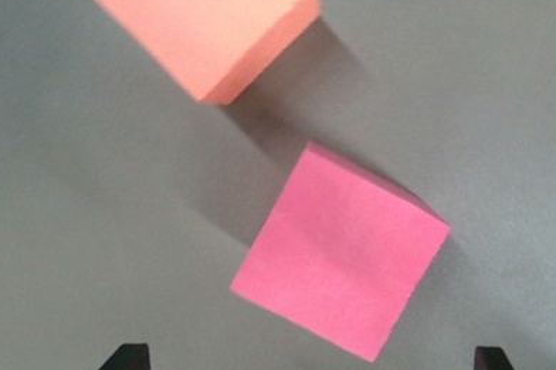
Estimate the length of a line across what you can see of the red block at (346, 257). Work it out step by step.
True span: about 6.0 cm
Edges: (269, 215), (413, 293)
Apparent span = sqrt((413 - 269)^2 + (293 - 215)^2) = 164 px
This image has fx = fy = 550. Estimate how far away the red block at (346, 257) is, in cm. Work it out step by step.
Distance = focal length * true span / apparent span = 550 * 6.0 / 164 = 20.1 cm
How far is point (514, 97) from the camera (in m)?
0.255
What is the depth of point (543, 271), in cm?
26.4
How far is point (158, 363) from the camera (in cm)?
26.5
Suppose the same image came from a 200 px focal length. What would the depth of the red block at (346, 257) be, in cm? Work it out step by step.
Distance = focal length * true span / apparent span = 200 * 6.0 / 164 = 7.3 cm
